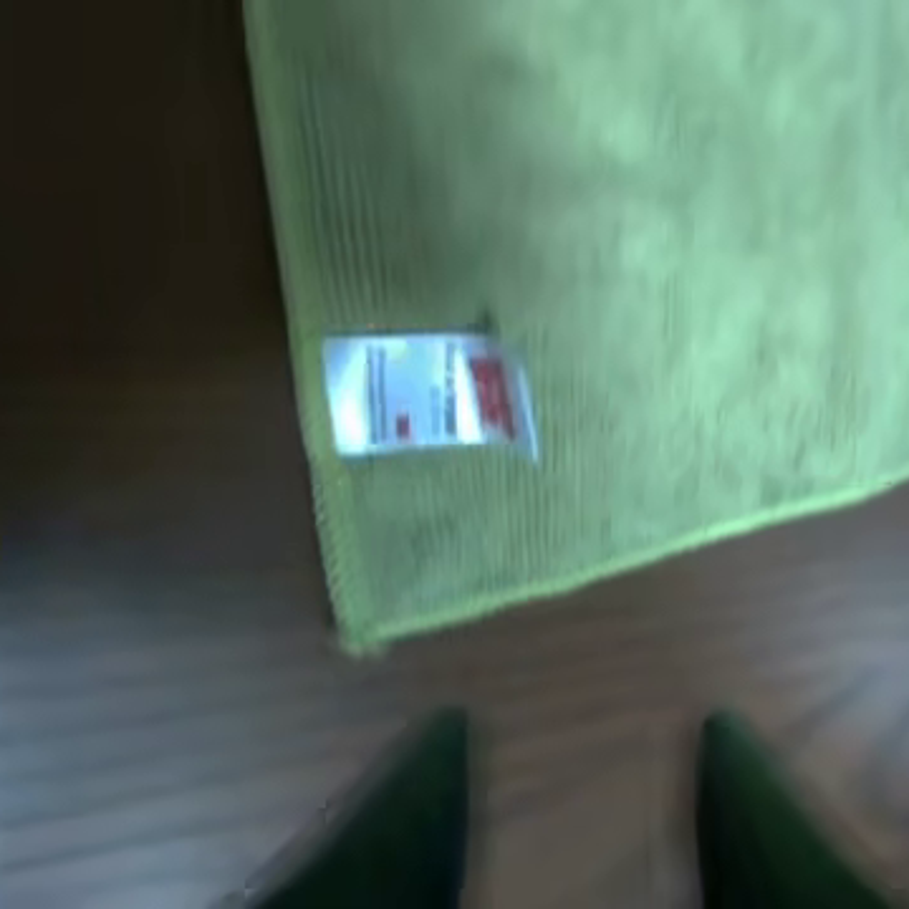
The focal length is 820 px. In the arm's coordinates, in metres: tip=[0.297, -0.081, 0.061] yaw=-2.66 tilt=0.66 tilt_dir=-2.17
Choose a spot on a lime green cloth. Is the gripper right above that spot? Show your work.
Lime green cloth: at (773, 205)
Going straight down, the gripper lands at: (354, 583)
Offset right in the picture ≈ 0.103 m
Offset up in the picture ≈ 0.077 m
Picture right, in the arm's axes = (cos(yaw), sin(yaw)) = (cos(-2.66), sin(-2.66)) = (-0.886, -0.463)
Picture up, in the arm's axes = (-sin(yaw), cos(yaw)) = (0.463, -0.886)
Move = offset right × picture right + offset up × picture up = 0.103 × (-0.886, -0.463) + 0.077 × (0.463, -0.886) = (-0.056, -0.116) m
Goal = tip + move = (0.297, -0.081) + (-0.056, -0.116) = (0.241, -0.197) m
Length of the move = √((-0.056)² + (-0.116)²) = 0.129 m
Lined up (within 0.02 m)? 0.129 ≥ 0.02, so no
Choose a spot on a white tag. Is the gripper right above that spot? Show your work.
White tag: at (425, 390)
Going straight down, the gripper lands at: (354, 583)
Offset right in the picture ≈ 0.014 m
Offset up in the picture ≈ 0.036 m
Picture right, in the arm's axes = (cos(yaw), sin(yaw)) = (cos(-2.66), sin(-2.66)) = (-0.886, -0.463)
Picture up, in the arm's axes = (-sin(yaw), cos(yaw)) = (0.463, -0.886)
Move = offset right × picture right + offset up × picture up = 0.014 × (-0.886, -0.463) + 0.036 × (0.463, -0.886) = (0.004, -0.038) m
Goal = tip + move = (0.297, -0.081) + (0.004, -0.038) = (0.301, -0.119) m
Length of the move = √(0.004² + (-0.038)²) = 0.038 m
Lined up (within 0.02 m)? 0.038 ≥ 0.02, so no
